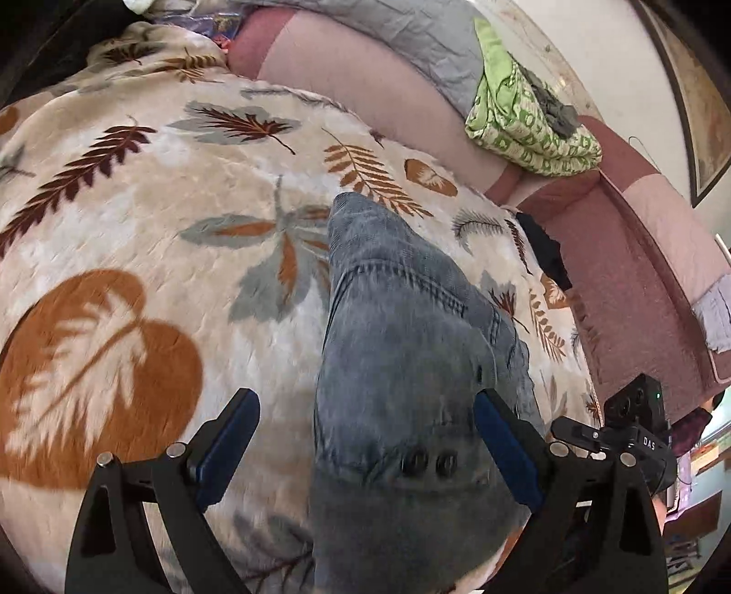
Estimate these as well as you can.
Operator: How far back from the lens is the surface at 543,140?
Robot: 43.1 centimetres.
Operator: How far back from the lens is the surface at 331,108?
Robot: 38.8 centimetres.
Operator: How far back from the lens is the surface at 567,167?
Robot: 53.5 centimetres.
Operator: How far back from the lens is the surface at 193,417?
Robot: 10.6 centimetres.
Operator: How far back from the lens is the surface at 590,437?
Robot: 14.4 centimetres.
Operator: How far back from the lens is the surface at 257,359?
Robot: 14.1 centimetres.
